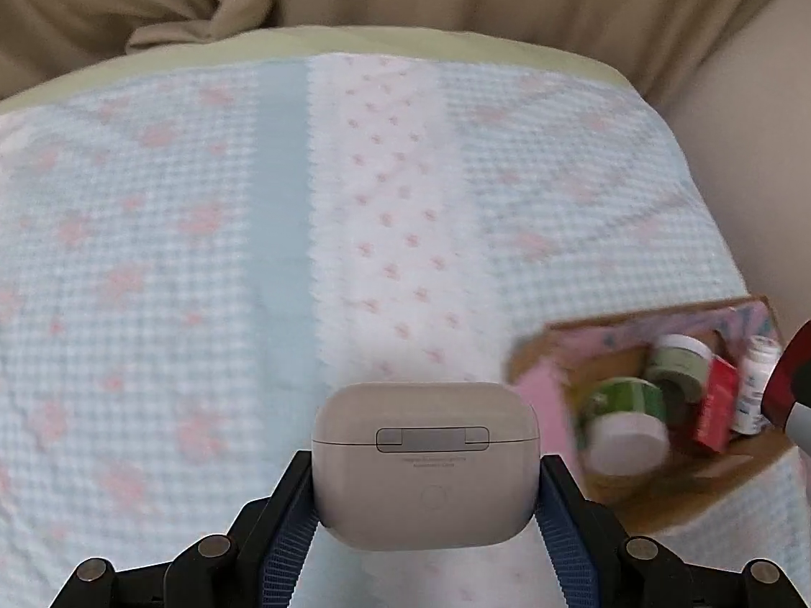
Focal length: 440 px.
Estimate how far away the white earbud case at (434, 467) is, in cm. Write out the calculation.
Physical size ~ 5.2 cm
Edge pixels: (311, 467), (539, 467)
Size in the image = 539 - 311 = 228 px
Distance from the camera = focal length * physical size / size in the image = 440 * 5.2 / 228 = 10.0 cm
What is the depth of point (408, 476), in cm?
9.4
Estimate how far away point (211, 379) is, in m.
0.354
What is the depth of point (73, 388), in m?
0.320
